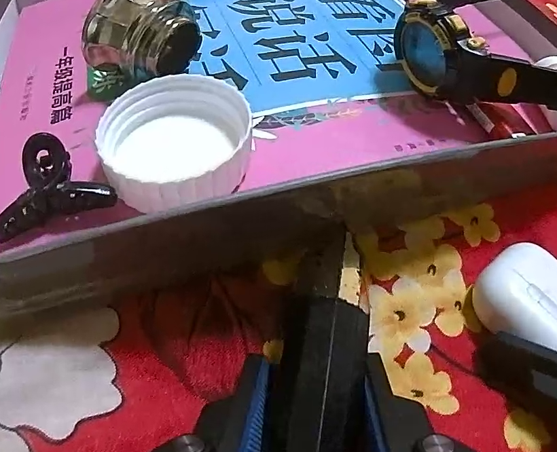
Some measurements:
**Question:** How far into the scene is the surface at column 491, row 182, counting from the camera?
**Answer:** 136 millimeters.

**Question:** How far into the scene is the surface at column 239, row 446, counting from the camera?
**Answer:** 77 millimeters.

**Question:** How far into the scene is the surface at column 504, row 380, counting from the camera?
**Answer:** 111 millimeters.

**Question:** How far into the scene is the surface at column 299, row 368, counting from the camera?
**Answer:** 100 millimeters.

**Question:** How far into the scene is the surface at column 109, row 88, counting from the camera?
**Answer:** 159 millimeters.

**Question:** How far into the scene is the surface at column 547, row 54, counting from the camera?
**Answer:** 191 millimeters.

